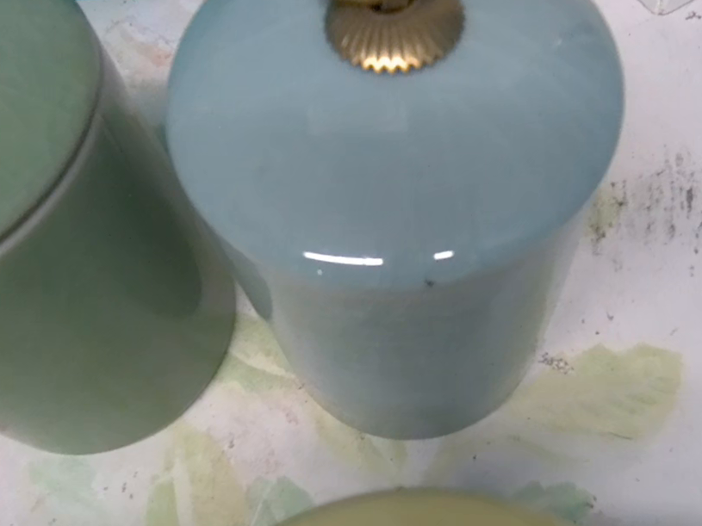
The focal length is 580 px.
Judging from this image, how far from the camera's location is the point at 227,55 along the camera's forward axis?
109mm

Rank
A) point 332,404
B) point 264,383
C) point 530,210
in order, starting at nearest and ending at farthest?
1. point 530,210
2. point 332,404
3. point 264,383

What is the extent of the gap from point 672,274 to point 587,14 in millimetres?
103

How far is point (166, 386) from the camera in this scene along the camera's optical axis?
0.520 feet

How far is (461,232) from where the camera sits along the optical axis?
0.09 m

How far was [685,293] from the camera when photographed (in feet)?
0.56

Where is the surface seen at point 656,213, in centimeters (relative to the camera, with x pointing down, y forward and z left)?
(-1.4, 18.4, -10.0)

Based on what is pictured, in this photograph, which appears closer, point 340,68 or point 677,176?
point 340,68

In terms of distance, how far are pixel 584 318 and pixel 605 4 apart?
0.424 feet

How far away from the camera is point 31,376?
0.413ft

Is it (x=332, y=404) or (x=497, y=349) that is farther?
(x=332, y=404)

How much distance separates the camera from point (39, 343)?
121mm

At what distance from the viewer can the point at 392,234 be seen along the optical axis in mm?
93

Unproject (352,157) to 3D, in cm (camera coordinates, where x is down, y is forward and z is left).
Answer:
(-1.5, 9.6, -0.1)

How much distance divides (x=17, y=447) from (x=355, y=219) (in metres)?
0.14

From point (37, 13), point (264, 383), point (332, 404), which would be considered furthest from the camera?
point (264, 383)

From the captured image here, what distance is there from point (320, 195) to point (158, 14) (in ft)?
0.64

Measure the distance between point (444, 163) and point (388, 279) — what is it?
1.9 centimetres

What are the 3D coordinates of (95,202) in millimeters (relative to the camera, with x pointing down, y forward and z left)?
(-9, 116, 47)

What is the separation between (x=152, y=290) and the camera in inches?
5.49

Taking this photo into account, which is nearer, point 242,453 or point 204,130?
point 204,130

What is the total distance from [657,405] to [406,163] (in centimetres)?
11.1

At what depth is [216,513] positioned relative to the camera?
6.12 inches
